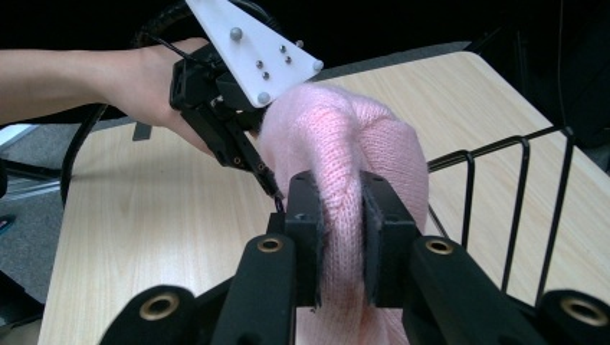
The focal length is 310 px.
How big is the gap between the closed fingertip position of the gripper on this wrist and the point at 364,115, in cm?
3.2

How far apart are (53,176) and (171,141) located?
1061mm

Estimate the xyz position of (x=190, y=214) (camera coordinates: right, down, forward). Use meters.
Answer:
(-0.125, 0.047, 0.342)

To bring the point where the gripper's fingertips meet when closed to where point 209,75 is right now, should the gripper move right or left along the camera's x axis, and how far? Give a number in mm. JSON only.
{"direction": "left", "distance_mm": 72}

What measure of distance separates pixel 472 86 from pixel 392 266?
18.03 inches

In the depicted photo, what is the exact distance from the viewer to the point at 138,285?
299 mm

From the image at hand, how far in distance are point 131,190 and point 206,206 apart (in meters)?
0.096

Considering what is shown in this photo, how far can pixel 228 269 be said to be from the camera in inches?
12.00

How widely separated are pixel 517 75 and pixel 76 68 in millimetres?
1477

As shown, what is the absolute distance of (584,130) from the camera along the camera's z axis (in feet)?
3.788

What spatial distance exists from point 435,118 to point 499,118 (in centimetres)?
8.5

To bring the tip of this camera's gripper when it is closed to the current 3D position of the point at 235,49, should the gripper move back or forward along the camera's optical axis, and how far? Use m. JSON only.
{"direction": "forward", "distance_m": 0.055}

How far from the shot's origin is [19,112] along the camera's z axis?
0.262 metres

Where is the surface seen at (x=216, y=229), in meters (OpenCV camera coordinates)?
(-0.093, 0.060, 0.331)

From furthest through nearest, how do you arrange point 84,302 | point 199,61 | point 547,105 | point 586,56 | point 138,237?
1. point 547,105
2. point 586,56
3. point 138,237
4. point 84,302
5. point 199,61

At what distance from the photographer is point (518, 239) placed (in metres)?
0.314

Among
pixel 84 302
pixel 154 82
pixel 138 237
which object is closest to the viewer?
pixel 154 82

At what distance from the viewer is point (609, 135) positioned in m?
1.160

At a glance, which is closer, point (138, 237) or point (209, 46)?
point (209, 46)

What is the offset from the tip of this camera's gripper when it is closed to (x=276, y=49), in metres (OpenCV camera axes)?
(-0.025, -0.079, 0.071)

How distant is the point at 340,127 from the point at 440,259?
0.055 meters

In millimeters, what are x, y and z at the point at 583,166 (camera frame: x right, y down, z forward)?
(326, -7, 362)

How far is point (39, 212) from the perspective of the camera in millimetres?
1095

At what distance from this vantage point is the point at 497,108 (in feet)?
1.383

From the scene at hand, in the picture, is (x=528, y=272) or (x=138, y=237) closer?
(x=528, y=272)

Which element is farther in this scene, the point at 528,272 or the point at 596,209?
the point at 596,209

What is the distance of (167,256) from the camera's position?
0.315 metres
